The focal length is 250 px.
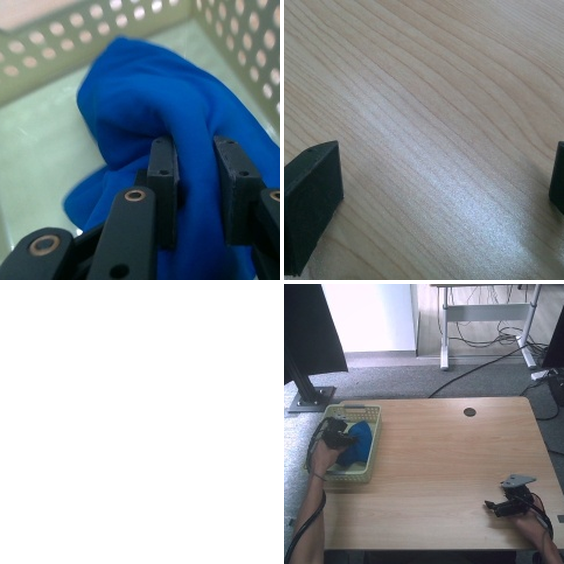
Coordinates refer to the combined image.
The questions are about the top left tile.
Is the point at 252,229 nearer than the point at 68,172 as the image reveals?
Yes

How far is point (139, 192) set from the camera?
0.072 m

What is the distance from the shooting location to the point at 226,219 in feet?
0.250

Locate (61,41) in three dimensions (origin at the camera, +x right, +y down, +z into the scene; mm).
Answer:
(-57, -72, 191)

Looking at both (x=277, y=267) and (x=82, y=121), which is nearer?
(x=277, y=267)

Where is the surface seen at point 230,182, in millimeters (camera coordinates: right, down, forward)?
(27, 13, 73)

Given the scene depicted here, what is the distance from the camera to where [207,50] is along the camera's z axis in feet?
0.642

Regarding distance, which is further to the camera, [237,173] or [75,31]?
[75,31]

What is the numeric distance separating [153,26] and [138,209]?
0.590ft

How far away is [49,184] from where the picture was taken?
183 millimetres

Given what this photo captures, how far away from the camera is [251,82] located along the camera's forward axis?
0.547 feet

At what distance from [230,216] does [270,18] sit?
0.361ft

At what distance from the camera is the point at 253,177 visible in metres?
0.070

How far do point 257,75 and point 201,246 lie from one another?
0.407 feet

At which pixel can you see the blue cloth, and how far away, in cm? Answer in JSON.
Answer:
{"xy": [158, 99], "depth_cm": 11.1}

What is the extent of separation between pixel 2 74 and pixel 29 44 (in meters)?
0.030

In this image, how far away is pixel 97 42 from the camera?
0.202 meters

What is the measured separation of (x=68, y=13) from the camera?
17.7 cm
